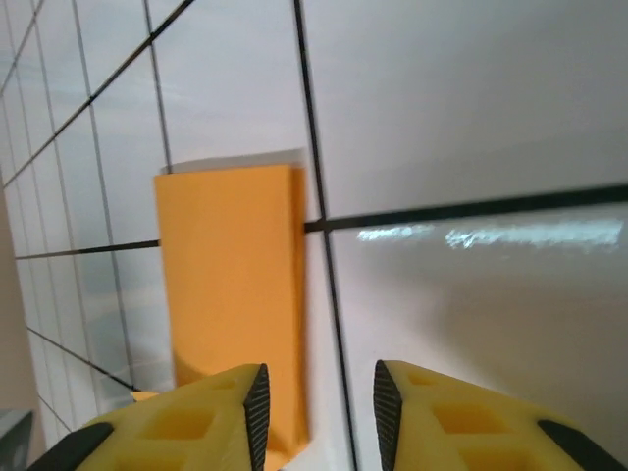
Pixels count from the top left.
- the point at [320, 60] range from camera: 12 cm
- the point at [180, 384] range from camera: 21 cm
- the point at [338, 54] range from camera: 11 cm
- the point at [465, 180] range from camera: 9 cm
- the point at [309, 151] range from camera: 12 cm
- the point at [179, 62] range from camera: 17 cm
